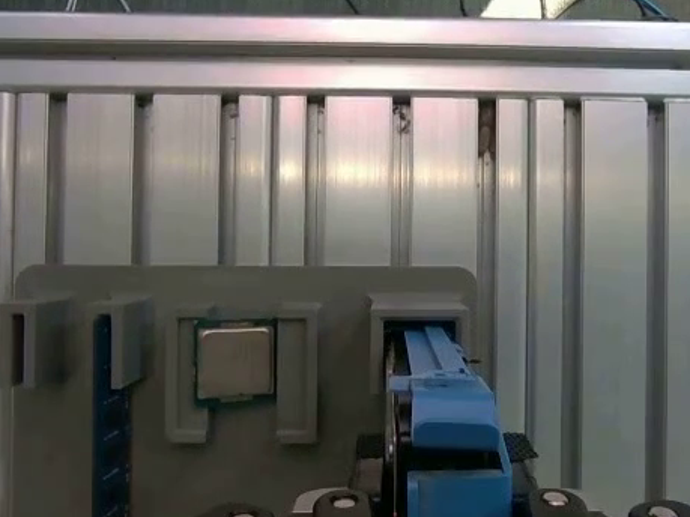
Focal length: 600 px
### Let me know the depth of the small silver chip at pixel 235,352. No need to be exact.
26 cm from the camera.

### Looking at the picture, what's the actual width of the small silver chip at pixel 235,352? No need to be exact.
I'd put it at 3 cm.

